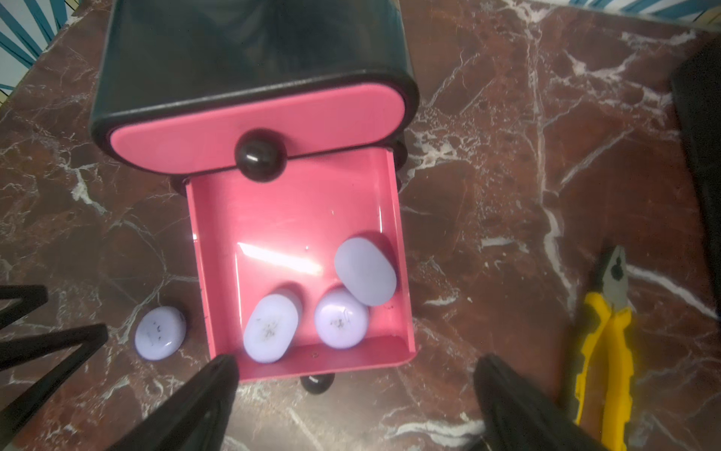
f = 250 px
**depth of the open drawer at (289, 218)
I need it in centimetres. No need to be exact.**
24 centimetres

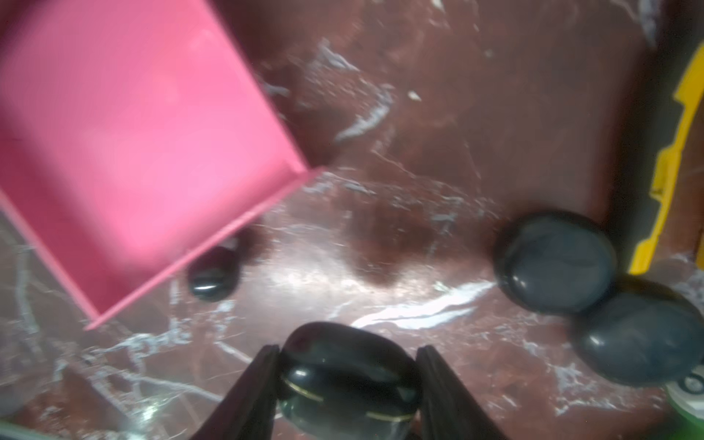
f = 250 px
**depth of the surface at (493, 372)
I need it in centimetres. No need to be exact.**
15 centimetres

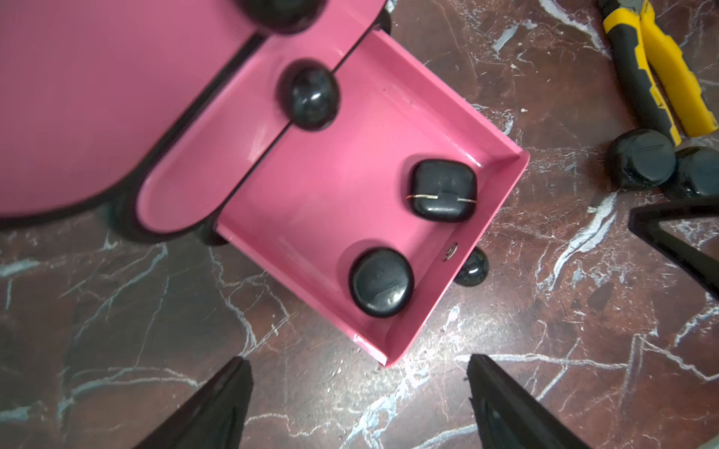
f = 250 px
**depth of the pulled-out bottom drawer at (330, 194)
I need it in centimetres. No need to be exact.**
20 centimetres

